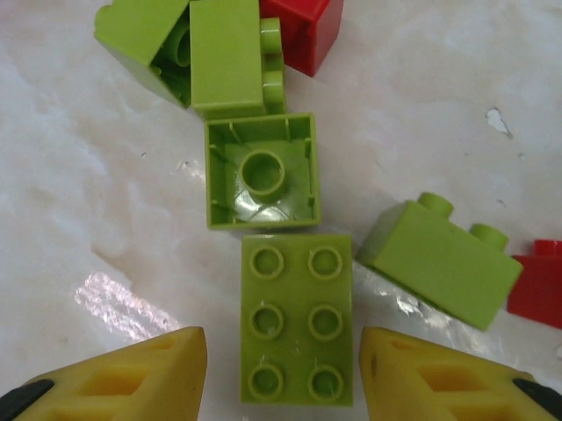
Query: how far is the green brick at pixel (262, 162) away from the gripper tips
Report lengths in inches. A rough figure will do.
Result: 2
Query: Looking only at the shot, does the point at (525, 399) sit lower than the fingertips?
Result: yes
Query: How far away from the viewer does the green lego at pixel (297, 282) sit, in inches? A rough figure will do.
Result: 4
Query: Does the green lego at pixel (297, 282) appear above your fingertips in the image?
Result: yes
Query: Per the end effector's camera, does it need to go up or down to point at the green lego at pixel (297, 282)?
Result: up
